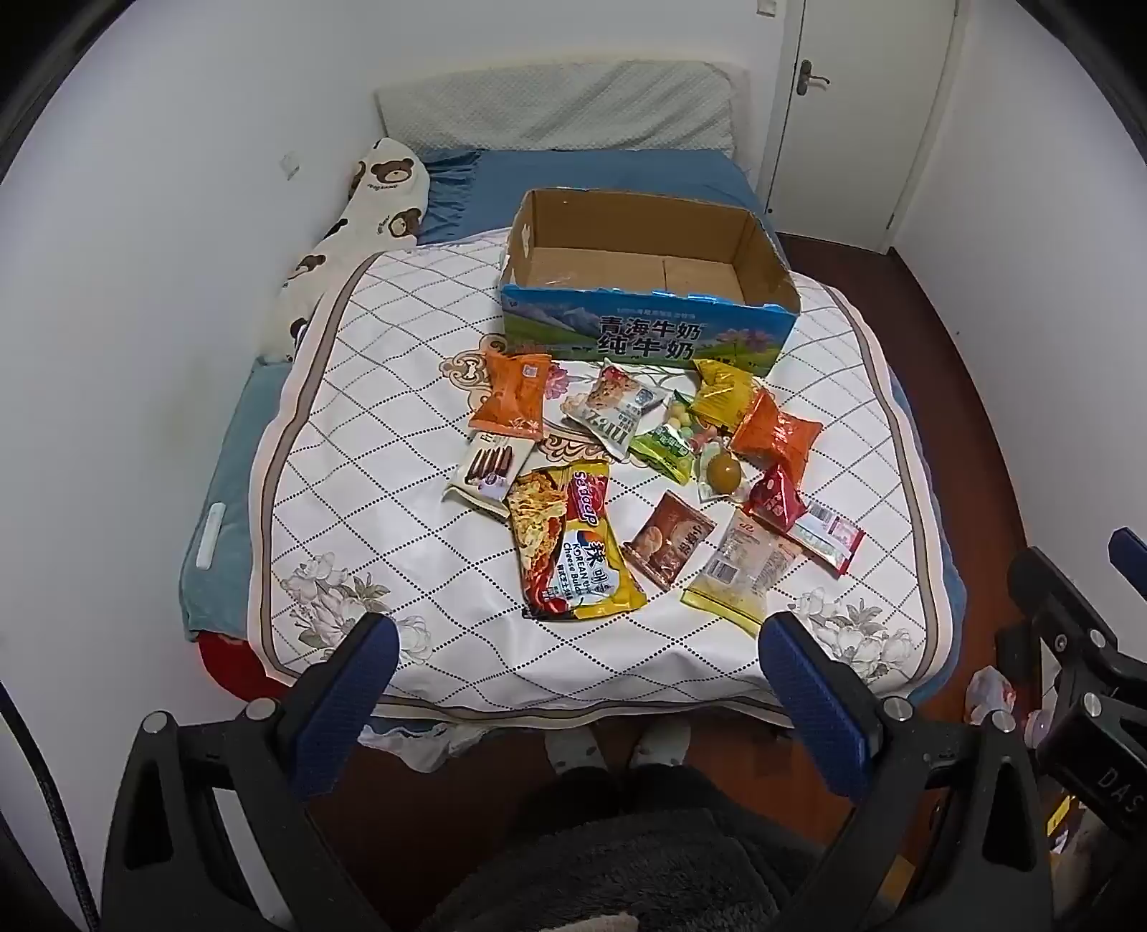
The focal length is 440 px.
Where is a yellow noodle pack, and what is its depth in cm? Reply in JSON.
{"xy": [569, 552], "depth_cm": 36.2}
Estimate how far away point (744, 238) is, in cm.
53.8
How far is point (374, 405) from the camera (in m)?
0.436
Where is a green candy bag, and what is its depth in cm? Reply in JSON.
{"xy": [662, 445], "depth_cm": 41.6}
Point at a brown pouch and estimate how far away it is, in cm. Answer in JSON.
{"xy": [666, 538], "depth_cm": 37.8}
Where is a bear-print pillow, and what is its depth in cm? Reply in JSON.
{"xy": [373, 193], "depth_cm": 108.3}
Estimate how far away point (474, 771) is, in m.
0.859
